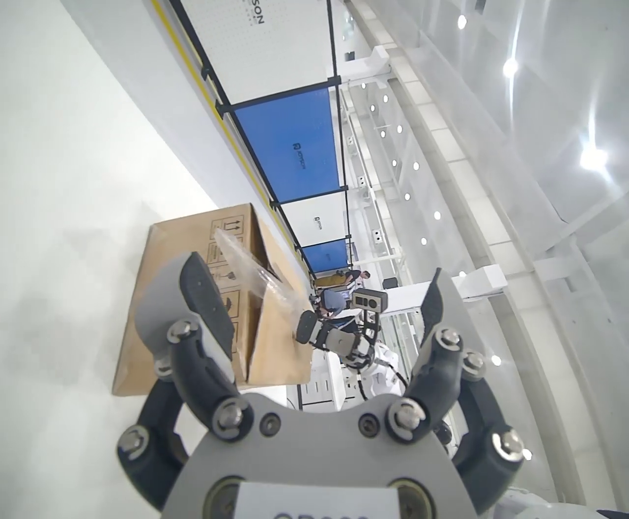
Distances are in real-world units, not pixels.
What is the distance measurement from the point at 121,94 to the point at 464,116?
709.9 centimetres

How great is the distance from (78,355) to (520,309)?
6.19 m

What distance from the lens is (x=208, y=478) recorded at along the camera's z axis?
4.9 cm

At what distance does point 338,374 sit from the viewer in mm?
2005

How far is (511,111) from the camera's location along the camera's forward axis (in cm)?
446.1

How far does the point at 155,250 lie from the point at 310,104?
245.6 centimetres

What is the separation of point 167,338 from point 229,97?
266.3 cm

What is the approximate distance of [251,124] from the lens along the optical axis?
2.37m

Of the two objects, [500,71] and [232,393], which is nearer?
[232,393]

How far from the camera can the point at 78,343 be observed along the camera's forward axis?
8.81 inches

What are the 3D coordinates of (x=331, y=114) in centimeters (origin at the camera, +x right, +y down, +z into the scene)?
(10.7, -149.5, 238.1)

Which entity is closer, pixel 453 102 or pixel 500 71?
pixel 500 71

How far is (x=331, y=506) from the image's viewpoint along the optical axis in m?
0.04

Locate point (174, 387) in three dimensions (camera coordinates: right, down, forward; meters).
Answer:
(-0.051, 0.044, 0.079)

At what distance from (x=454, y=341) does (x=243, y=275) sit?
222 millimetres

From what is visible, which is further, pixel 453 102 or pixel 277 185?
pixel 453 102

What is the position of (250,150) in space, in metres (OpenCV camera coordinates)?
(-0.799, -1.242, 2.630)

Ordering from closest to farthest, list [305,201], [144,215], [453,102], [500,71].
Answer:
[144,215], [305,201], [500,71], [453,102]

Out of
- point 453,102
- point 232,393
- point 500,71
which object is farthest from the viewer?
point 453,102

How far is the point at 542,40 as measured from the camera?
351.1cm

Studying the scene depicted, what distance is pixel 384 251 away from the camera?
7107 millimetres

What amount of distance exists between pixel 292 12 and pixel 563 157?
16.886 feet

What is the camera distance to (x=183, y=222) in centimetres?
34.3
